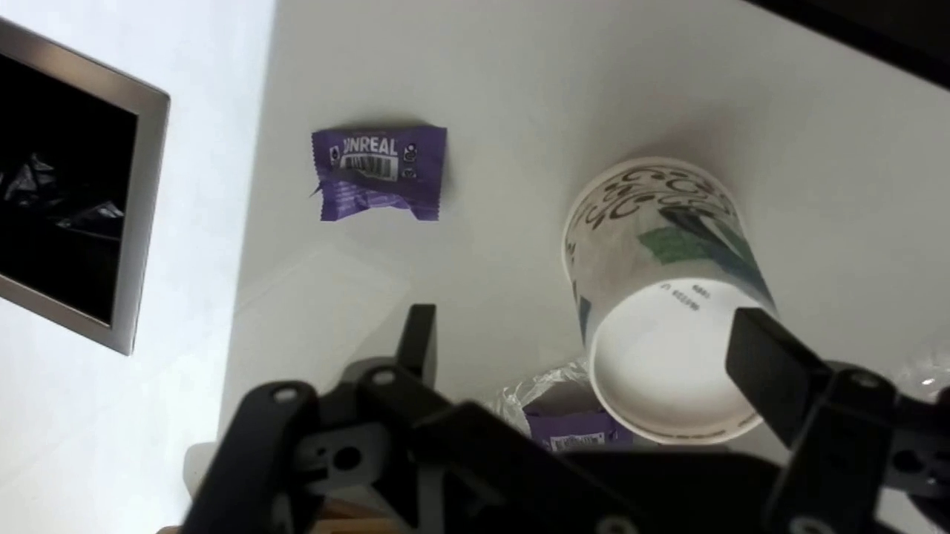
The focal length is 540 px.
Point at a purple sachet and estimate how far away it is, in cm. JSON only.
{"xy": [377, 165], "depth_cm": 28.1}
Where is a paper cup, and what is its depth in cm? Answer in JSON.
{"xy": [661, 269], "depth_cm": 17.2}
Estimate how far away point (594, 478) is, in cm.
8.2
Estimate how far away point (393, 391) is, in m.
0.11
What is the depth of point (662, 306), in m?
0.17
